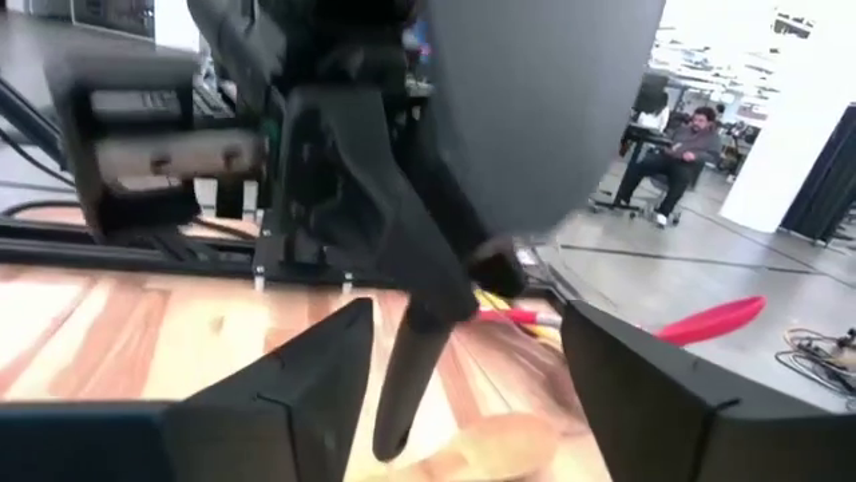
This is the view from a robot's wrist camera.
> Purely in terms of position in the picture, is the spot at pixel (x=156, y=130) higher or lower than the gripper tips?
higher
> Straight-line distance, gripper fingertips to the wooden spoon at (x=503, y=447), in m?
0.287
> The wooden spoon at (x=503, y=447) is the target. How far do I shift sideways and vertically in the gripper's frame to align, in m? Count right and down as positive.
[0.050, 0.222]
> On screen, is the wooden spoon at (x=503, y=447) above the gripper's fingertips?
no
